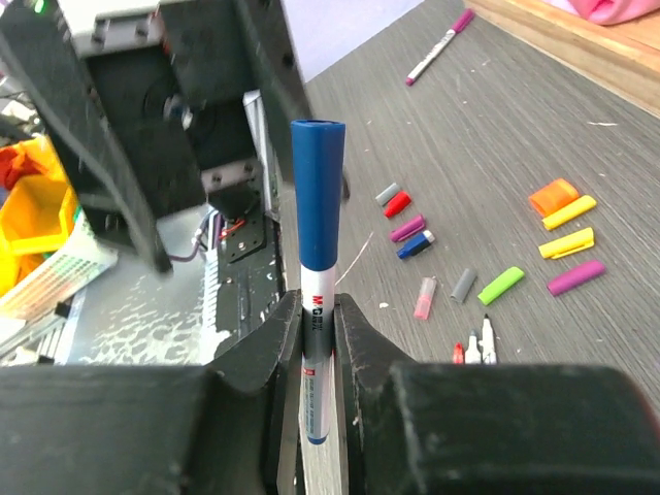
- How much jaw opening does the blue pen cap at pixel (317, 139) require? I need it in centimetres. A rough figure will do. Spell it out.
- one centimetre
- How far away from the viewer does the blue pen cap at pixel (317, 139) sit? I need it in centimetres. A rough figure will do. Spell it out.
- nine centimetres
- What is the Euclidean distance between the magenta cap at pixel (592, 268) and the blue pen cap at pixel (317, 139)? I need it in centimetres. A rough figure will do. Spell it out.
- thirty-one centimetres
